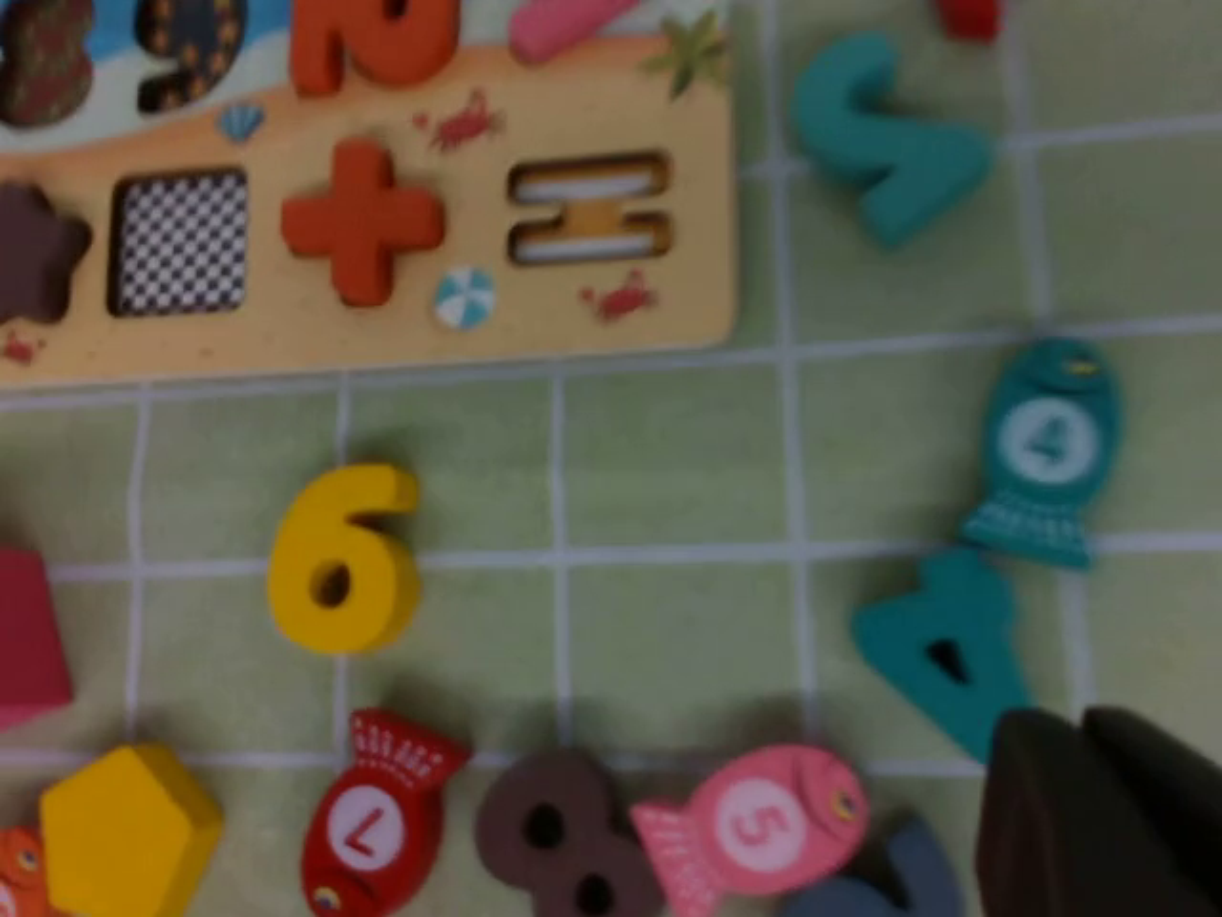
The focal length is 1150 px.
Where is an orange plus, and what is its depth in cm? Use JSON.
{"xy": [371, 218], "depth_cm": 25.0}
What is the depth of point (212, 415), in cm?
26.6
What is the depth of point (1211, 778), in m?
0.096
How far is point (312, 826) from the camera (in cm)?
23.2
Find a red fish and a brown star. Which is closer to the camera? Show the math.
Red fish: at (375, 830), depth ≈ 22.9 cm
Brown star: at (44, 243), depth ≈ 26.9 cm
Depths: 22.9 < 26.9
Closer: red fish
